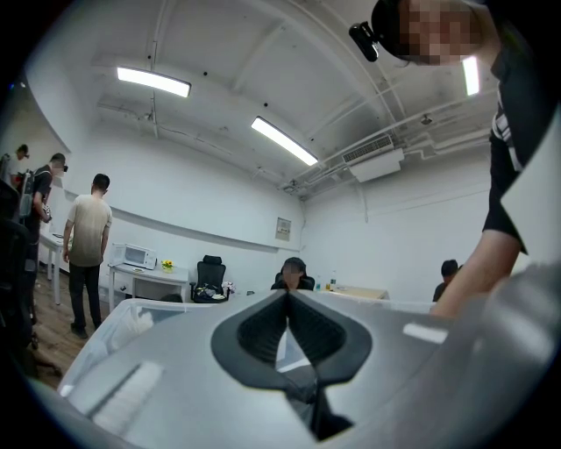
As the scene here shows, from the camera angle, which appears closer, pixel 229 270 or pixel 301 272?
pixel 301 272

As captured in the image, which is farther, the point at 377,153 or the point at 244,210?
the point at 244,210

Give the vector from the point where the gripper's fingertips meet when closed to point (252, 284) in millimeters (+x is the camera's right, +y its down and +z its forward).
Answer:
(-686, 1260, 2554)

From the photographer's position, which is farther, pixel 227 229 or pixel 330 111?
pixel 227 229

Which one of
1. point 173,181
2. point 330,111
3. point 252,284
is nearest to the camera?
point 330,111

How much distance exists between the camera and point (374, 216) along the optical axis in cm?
226.6

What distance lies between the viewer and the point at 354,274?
227.9cm

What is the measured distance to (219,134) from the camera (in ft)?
7.080

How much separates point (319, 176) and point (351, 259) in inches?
75.25

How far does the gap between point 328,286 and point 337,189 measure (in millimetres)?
2258

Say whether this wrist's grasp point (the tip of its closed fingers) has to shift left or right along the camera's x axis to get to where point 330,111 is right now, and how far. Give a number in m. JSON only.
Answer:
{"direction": "right", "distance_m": 0.746}

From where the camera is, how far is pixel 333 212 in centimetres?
302.5

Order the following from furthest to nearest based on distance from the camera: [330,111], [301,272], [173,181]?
[173,181]
[330,111]
[301,272]

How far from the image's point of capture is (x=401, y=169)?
1969mm

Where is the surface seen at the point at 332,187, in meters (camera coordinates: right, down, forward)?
(1.218, -0.910, 3.096)

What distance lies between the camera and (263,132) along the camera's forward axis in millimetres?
1626

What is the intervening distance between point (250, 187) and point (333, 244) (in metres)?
2.288

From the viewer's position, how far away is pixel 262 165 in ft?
8.868

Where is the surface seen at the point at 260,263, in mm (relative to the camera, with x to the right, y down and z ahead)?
(-507, 890, 2863)

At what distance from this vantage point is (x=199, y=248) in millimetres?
2193

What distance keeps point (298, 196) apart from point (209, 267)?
9.532 feet

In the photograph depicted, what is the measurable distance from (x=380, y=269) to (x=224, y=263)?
2902mm

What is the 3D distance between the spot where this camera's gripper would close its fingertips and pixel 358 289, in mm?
2473

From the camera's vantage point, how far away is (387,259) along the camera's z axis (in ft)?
6.240

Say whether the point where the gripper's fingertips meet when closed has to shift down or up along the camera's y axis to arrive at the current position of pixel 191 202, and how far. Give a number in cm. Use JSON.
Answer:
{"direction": "up", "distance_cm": 46.0}

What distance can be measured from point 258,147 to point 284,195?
1412mm

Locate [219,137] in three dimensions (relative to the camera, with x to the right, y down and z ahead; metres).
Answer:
(-1.250, -1.700, 2.168)
